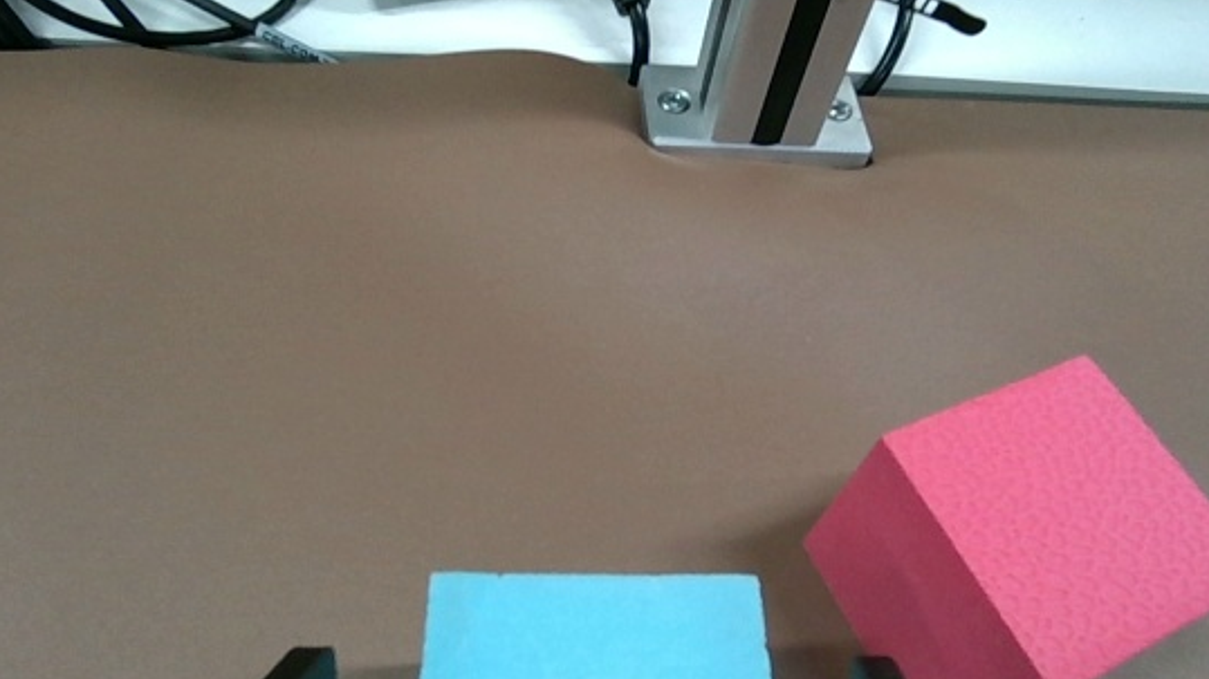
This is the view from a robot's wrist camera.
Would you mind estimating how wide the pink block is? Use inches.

3 inches

